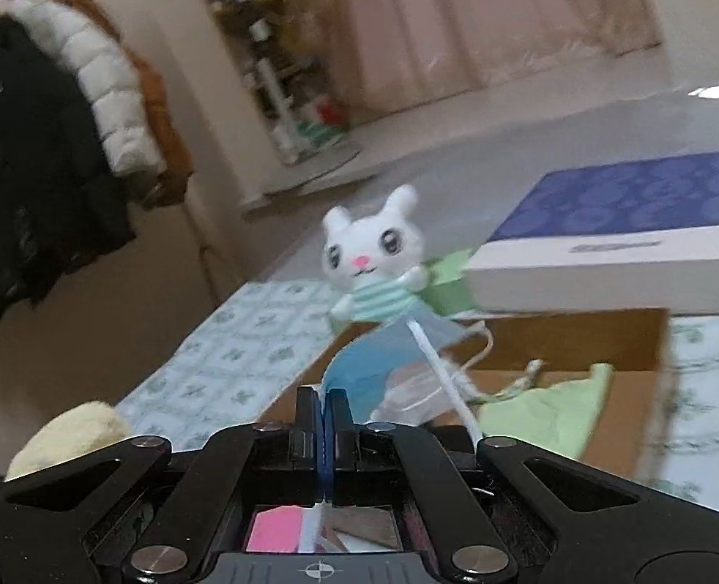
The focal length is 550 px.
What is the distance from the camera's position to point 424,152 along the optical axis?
1405mm

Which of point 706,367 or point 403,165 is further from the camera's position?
point 403,165

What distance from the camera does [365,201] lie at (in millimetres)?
1233

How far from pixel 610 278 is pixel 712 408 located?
176 millimetres

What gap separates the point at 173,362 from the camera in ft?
2.737

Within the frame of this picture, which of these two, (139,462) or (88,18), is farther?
(88,18)

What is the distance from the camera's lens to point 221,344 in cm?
83.0

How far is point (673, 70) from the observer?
3.440 feet

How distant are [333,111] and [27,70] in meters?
1.461

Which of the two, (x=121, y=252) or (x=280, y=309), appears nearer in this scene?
(x=280, y=309)

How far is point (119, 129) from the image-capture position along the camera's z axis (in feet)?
3.717

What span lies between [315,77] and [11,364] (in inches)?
67.15

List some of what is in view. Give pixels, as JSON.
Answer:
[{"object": "blue face mask", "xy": [363, 364]}]

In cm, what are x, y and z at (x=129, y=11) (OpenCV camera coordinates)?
(-77.6, -96.3, 157.9)

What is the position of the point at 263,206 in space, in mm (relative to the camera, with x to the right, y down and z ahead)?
(-338, -300, 1895)

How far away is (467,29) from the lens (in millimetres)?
1919

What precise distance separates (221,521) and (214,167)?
6.349 feet

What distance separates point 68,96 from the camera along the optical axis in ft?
3.541
